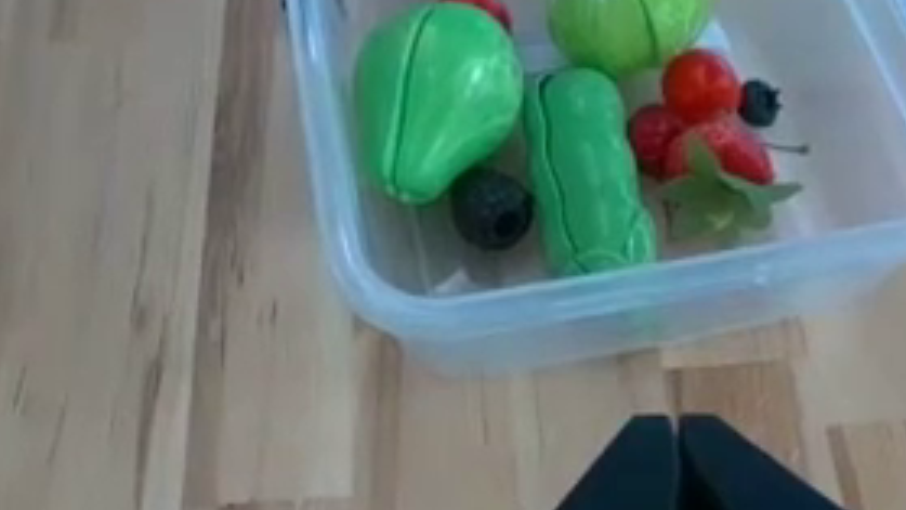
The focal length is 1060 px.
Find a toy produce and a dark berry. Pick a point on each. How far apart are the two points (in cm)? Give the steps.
Toy produce: pixel (440, 69), depth ~ 30.2 cm
Dark berry: pixel (488, 199), depth ~ 31.5 cm
Offset in the image plane ~ 3.8 cm
Depth offset = 31.5 - 30.2 = 1.3 cm
Total distance = sqrt(offset in the image plane**2 + depth offset**2) = sqrt(3.8**2 + 1.3**2) = 4.0 cm
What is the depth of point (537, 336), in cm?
28.6
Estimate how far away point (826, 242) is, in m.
0.26
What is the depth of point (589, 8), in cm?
33.1
